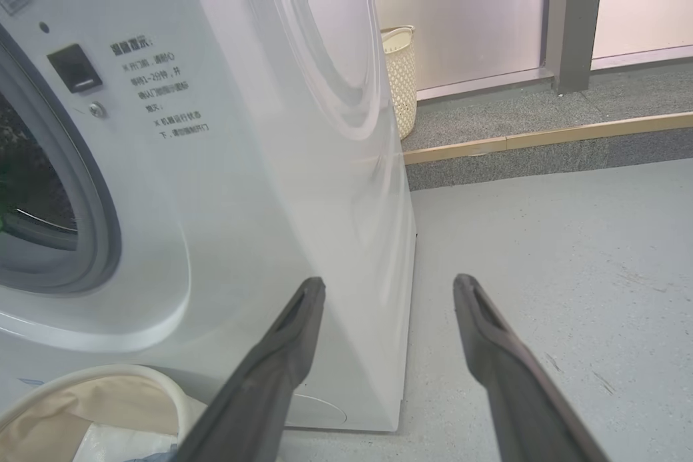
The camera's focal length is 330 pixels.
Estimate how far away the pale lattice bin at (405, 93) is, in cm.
80.9
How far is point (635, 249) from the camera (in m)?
0.62
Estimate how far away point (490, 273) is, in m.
0.65
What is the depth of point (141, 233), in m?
0.26
